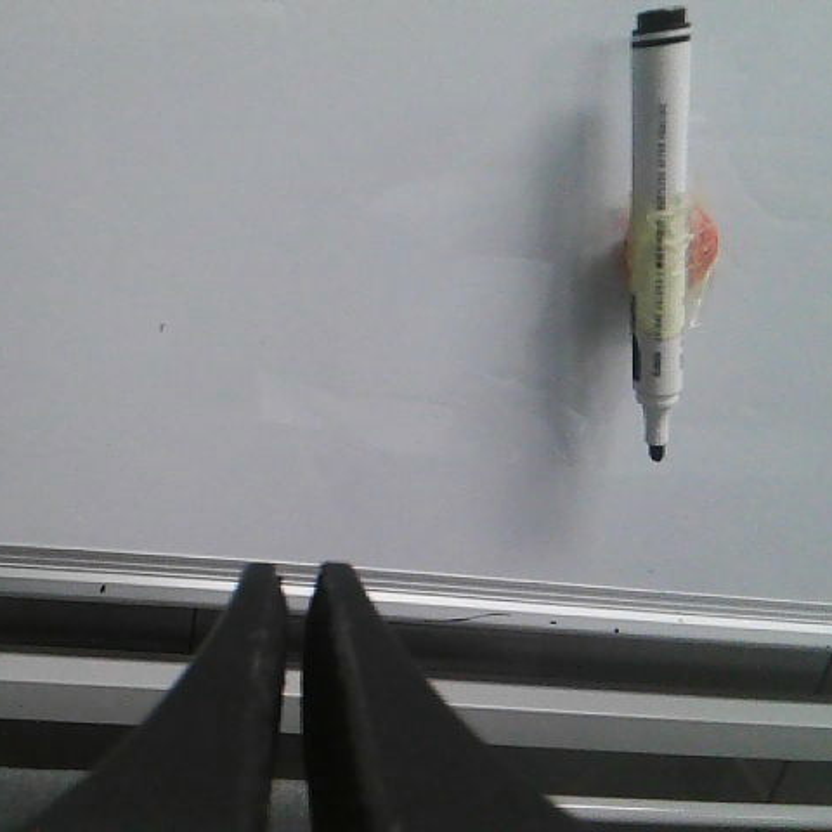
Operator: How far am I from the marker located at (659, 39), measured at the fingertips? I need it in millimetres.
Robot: The gap is 193 millimetres.
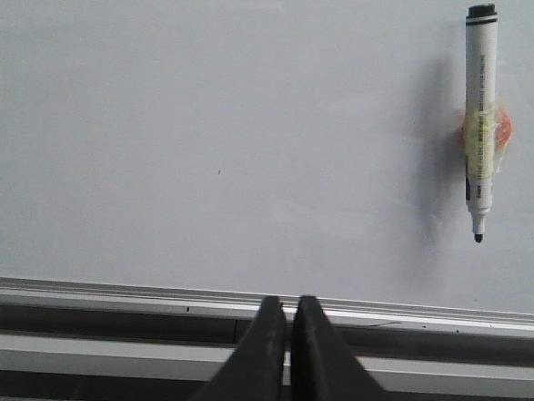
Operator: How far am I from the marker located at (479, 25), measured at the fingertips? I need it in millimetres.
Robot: The gap is 193 millimetres.
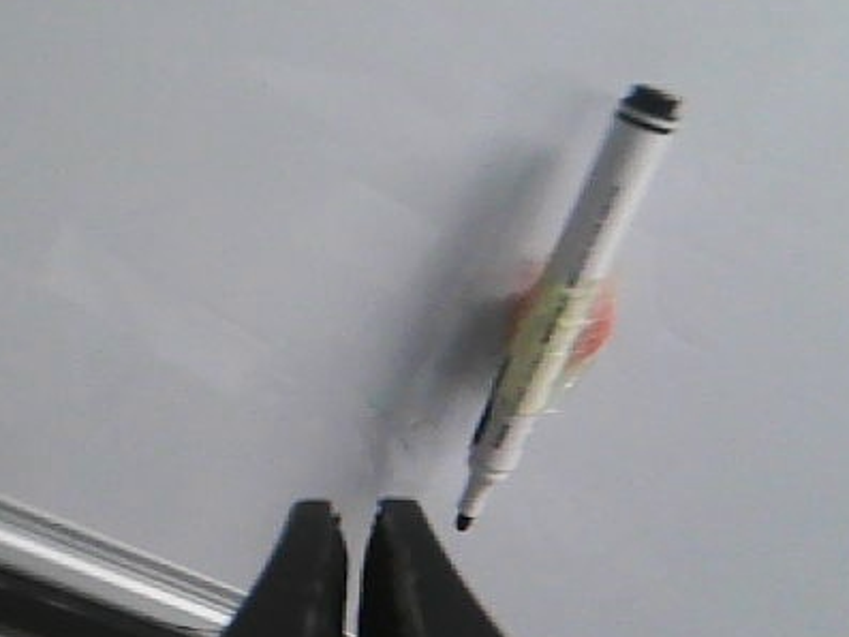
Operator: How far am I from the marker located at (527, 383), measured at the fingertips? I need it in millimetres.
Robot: The gap is 174 millimetres.
